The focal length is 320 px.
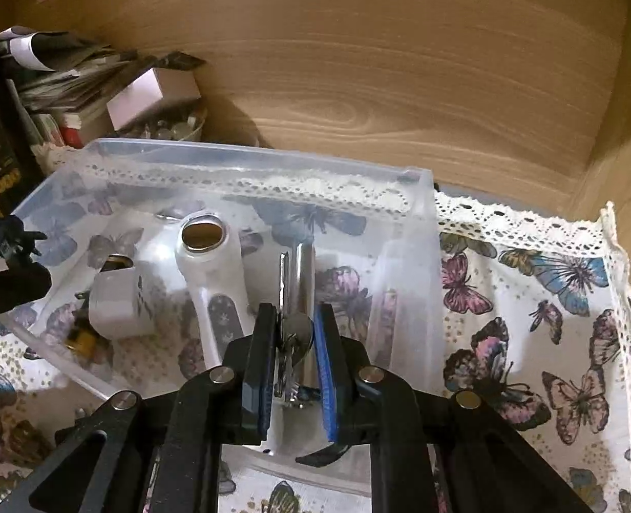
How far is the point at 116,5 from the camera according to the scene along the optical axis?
216 millimetres

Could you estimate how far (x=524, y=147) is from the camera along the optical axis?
256mm

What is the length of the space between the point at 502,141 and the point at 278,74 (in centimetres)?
23.1

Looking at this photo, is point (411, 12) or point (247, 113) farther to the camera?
point (247, 113)

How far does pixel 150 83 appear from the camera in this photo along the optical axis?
0.223 metres

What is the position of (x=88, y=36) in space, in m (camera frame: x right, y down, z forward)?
(-0.278, -0.272, 0.243)

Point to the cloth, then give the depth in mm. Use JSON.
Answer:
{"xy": [555, 308], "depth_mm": 190}

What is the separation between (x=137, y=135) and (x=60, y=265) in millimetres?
143

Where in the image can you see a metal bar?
[304,266]

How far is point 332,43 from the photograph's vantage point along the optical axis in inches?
9.30

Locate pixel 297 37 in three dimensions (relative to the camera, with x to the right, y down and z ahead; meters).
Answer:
(-0.013, -0.198, 0.237)

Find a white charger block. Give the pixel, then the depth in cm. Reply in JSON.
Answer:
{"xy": [116, 308], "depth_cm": 14.0}

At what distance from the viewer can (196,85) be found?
284 mm

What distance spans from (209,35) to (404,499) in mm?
352

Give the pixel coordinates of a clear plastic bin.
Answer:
(406,185)

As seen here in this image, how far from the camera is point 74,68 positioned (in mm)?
193

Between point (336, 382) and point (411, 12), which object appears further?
point (411, 12)

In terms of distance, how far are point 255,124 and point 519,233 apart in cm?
28.0

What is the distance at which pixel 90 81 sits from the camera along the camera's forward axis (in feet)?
0.678

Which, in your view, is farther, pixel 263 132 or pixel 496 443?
pixel 263 132

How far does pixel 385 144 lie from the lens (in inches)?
11.75
